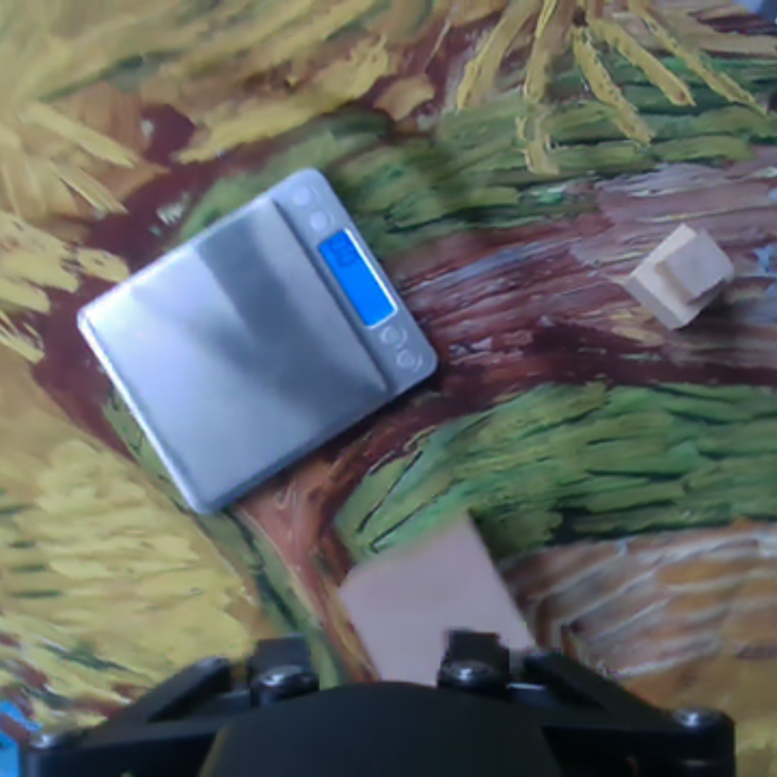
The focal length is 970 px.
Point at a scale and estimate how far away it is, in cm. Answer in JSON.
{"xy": [255, 342], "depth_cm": 42.2}
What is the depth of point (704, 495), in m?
0.419
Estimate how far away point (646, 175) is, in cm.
42.5
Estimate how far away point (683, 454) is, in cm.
42.0
